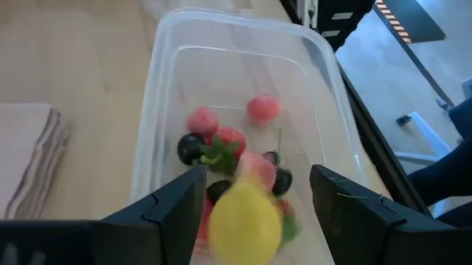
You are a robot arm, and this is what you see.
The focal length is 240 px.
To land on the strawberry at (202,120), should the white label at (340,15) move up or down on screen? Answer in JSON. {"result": "down"}
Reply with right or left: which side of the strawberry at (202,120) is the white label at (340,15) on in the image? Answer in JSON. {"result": "right"}
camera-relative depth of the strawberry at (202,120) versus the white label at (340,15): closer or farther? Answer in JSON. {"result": "closer"}
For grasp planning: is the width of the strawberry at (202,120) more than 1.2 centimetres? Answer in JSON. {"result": true}
